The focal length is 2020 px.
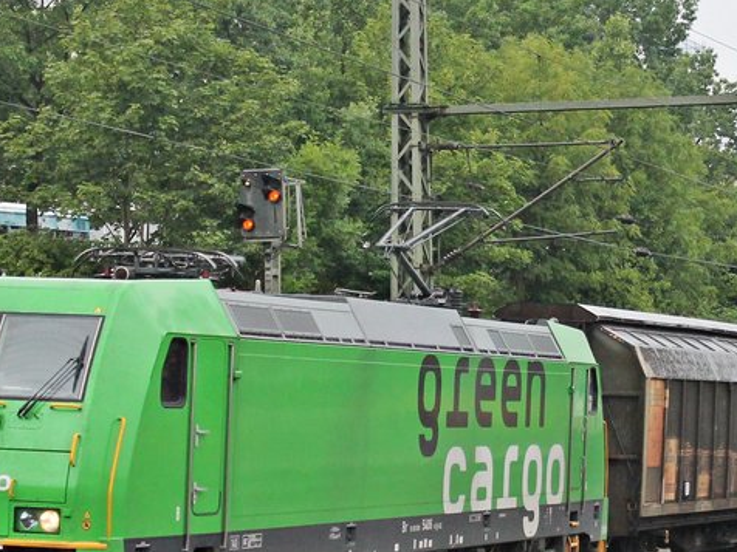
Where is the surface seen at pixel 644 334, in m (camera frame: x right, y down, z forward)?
(3.75, 0.79, 27.36)

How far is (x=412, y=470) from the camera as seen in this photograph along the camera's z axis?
19.6 m

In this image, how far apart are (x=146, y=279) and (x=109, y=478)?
1936 millimetres

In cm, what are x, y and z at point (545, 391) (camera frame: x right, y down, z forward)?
(201, 131, 2286)

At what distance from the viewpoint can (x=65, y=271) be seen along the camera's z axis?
3504cm

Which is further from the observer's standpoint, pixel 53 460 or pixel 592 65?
pixel 592 65

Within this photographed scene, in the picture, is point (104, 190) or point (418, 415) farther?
point (104, 190)

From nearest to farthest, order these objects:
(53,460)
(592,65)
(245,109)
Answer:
(53,460) → (245,109) → (592,65)

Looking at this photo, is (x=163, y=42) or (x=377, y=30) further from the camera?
(x=377, y=30)

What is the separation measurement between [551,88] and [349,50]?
8.13 metres

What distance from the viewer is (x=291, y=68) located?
5397 centimetres

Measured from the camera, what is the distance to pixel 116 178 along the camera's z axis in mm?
36695

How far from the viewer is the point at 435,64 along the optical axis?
4752cm

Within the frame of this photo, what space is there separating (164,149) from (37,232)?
6.54 metres

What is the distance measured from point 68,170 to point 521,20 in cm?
3982

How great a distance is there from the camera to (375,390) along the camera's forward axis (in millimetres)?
18820

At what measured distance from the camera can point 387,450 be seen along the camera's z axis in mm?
19029

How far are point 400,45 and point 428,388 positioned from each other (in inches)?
309

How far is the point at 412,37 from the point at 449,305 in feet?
16.4

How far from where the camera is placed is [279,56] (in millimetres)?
61416

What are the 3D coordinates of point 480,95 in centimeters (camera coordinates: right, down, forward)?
(264, -424, 4769)

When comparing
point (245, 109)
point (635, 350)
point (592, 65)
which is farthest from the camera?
point (592, 65)

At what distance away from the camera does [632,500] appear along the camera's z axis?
26065 mm
